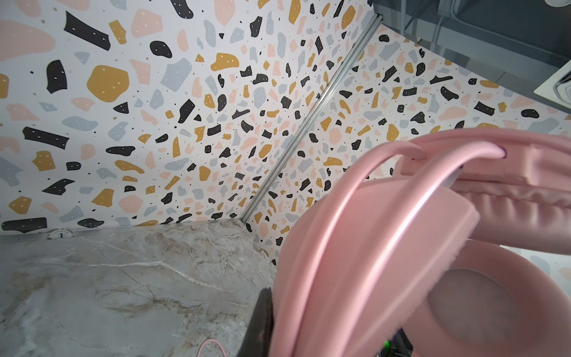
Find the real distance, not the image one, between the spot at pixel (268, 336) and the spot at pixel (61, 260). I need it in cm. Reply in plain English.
I'd say 55.6 cm.
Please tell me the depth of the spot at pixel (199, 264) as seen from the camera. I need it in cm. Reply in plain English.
It's 59.9 cm away.
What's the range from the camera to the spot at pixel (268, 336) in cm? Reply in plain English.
The depth is 6.7 cm.
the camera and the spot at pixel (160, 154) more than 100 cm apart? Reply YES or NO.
NO
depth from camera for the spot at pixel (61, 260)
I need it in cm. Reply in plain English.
39.9 cm, roughly.
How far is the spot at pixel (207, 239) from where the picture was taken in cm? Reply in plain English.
Estimated at 70.1 cm.
